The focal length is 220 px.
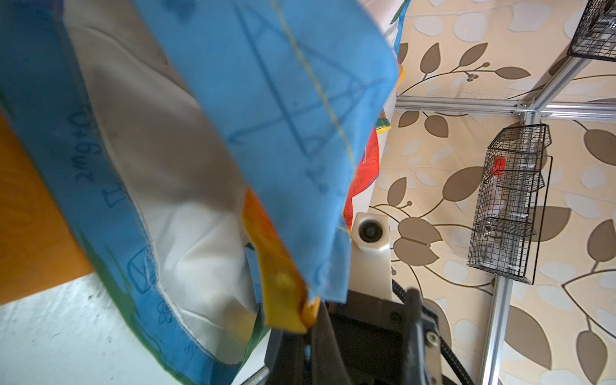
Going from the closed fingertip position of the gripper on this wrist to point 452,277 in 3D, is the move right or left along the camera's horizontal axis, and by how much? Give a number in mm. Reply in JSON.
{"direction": "right", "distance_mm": 451}

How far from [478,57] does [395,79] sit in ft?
2.533

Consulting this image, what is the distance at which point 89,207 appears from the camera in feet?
0.306

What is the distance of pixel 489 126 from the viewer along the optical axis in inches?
28.62

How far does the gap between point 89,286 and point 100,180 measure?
5.3 cm

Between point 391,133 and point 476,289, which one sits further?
point 391,133

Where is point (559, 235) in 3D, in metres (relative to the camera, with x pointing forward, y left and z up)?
(0.599, -0.704, -0.111)

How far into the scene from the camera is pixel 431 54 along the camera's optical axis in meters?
0.628

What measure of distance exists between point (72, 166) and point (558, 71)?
92.1 cm

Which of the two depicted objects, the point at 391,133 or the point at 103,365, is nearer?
the point at 103,365

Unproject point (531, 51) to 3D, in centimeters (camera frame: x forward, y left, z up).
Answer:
(53.7, -56.2, 33.1)

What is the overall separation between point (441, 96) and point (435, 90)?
0.122 ft

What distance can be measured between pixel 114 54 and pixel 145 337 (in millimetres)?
135

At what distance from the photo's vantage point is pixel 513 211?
0.615 meters

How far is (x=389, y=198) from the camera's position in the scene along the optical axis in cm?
79.8

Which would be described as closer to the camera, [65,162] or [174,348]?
[65,162]

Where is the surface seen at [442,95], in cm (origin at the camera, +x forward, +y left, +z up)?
(76.1, -47.9, 32.1)

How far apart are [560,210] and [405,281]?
46.8 cm

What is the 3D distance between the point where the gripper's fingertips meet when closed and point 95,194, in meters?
0.106

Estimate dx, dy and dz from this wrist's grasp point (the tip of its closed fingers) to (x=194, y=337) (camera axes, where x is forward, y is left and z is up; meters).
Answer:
(0.062, 0.082, -0.048)

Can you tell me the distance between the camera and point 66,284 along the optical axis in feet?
0.326

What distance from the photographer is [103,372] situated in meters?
0.120

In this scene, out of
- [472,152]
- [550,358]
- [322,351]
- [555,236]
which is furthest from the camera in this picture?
[472,152]

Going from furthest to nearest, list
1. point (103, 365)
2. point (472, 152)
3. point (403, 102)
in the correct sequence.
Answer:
point (403, 102) > point (472, 152) > point (103, 365)

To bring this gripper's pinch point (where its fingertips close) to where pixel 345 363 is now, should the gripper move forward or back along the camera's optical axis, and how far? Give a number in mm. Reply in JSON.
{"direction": "forward", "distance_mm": 41}

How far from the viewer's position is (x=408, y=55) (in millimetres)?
653

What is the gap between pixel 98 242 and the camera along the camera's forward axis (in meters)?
0.098
